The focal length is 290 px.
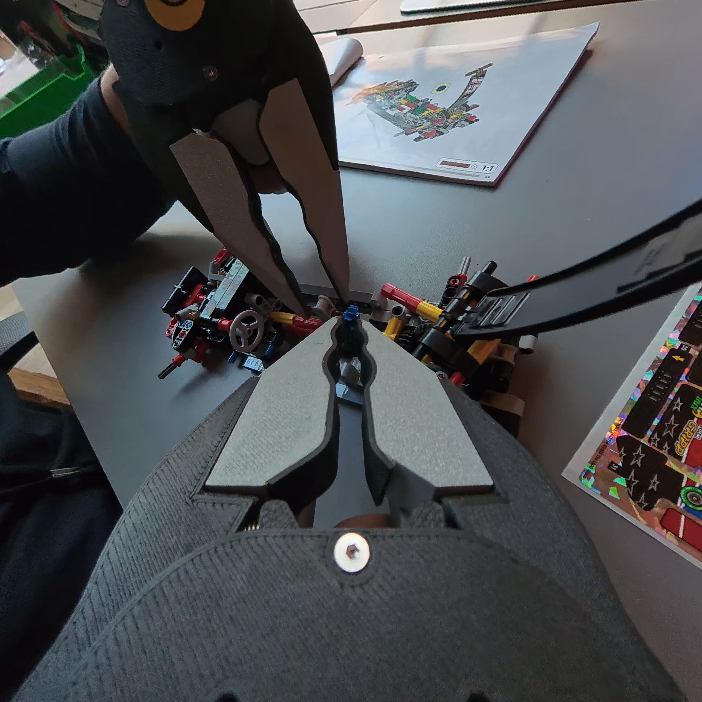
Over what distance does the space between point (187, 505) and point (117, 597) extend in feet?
0.051

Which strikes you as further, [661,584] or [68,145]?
[68,145]

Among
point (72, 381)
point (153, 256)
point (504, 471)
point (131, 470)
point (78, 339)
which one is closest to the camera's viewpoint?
point (504, 471)

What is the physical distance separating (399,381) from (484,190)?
0.197 meters

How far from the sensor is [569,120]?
0.730 ft

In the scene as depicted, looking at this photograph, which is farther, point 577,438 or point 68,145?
point 68,145

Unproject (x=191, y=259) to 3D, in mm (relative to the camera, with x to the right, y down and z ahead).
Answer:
(-160, -91, 295)

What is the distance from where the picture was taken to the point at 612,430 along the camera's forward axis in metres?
0.130

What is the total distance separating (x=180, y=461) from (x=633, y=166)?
0.947ft

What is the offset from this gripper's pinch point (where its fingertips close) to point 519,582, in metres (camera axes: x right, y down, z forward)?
(0.027, 0.051, -0.106)

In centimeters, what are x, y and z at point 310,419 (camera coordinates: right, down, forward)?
(-1.1, 1.9, 8.1)

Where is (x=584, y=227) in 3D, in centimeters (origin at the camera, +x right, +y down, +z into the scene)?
(14.2, -7.5, 17.9)

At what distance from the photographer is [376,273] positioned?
0.213 metres

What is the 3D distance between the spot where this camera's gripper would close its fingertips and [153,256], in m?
0.286

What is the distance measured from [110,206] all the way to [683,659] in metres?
0.433

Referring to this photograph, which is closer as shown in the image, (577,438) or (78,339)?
(577,438)

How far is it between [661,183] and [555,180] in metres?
0.055

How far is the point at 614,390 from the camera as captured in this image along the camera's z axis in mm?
137

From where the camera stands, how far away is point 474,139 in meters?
0.243

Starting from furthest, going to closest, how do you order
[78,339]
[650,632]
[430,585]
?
[78,339] → [650,632] → [430,585]

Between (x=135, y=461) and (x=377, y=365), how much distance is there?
7.91 inches

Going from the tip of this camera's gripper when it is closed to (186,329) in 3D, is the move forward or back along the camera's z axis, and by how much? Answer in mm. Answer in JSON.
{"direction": "forward", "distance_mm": 53}

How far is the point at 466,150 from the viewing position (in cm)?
23.8

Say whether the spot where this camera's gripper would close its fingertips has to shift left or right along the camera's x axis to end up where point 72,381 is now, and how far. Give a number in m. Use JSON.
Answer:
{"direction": "left", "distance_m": 0.250}

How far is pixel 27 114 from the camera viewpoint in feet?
1.396

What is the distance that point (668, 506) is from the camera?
4.49 inches

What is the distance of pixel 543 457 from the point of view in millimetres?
133
